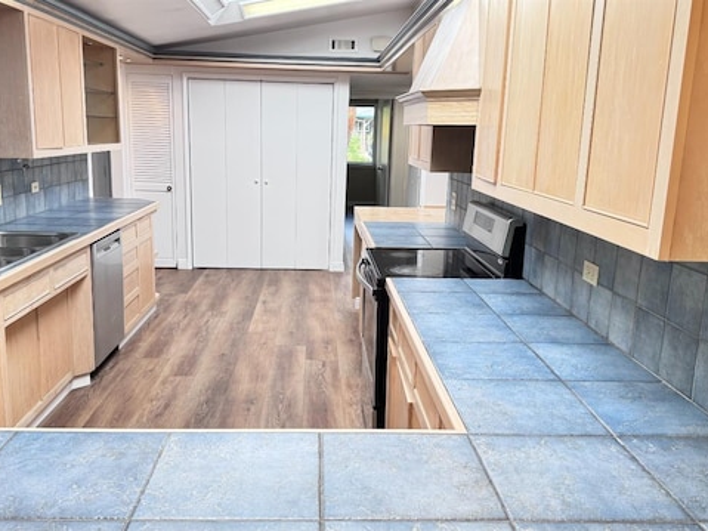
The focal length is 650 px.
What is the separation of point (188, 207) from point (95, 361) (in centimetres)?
313

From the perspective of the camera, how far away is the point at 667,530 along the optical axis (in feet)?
3.57

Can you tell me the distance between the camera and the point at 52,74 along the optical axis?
12.4 ft

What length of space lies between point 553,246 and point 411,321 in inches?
28.5

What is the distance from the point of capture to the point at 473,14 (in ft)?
8.70

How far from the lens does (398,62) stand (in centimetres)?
598

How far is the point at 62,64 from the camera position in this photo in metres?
3.93

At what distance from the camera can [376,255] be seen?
11.1ft

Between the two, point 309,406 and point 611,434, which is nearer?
point 611,434

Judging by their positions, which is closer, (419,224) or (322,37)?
(419,224)

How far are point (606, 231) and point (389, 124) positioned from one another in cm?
982

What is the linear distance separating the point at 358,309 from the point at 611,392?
11.6ft

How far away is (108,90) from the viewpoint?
16.3 ft

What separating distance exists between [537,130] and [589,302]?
0.68 metres

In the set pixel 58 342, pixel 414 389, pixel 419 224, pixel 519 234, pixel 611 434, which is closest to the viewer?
pixel 611 434

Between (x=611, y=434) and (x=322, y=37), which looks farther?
(x=322, y=37)

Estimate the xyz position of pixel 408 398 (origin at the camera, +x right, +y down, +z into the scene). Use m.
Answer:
(0.18, 0.44, 2.17)

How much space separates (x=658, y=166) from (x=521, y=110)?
33.6 inches

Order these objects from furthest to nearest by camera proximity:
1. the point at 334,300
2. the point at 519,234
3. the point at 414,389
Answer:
1. the point at 334,300
2. the point at 519,234
3. the point at 414,389

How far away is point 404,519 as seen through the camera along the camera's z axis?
3.56 feet

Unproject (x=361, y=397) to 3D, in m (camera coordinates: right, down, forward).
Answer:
(0.04, 0.75, 3.70)

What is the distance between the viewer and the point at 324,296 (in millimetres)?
5917

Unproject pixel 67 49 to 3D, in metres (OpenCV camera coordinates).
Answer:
(-1.79, -1.34, 4.00)
